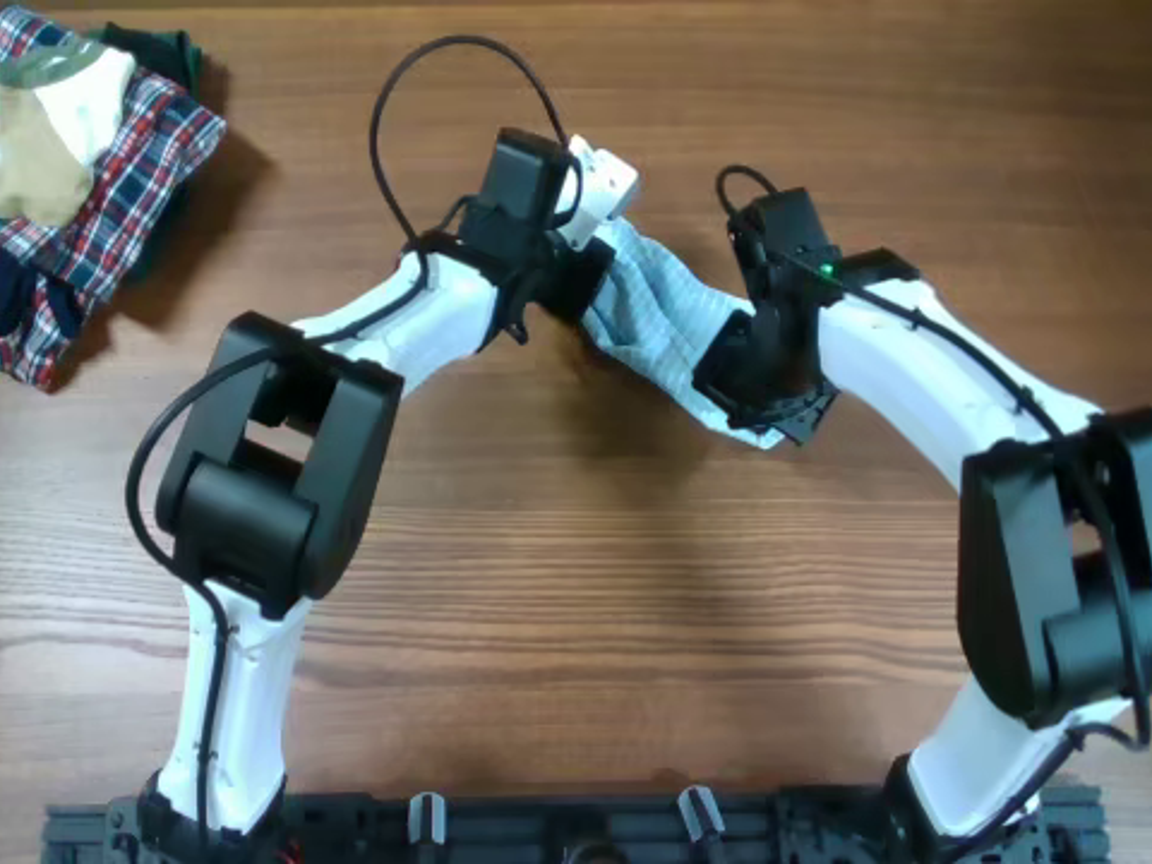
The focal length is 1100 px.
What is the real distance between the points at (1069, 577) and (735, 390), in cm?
37.9
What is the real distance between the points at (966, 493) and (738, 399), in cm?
34.8
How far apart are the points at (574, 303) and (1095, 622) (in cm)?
50.0
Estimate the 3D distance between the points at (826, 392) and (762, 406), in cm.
5.7
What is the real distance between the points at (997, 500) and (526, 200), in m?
0.403
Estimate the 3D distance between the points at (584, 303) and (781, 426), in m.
0.186
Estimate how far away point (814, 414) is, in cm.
82.9
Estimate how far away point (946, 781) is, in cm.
64.6
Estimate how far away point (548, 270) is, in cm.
83.7
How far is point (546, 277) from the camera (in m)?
0.837
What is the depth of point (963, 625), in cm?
52.2
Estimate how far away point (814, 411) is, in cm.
82.9
